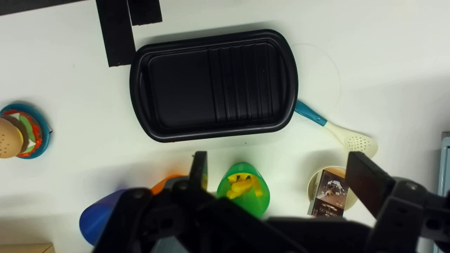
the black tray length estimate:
0.26 m.
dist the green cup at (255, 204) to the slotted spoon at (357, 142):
0.19 m.
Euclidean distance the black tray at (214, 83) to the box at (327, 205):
0.25 m.
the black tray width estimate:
0.15 m.
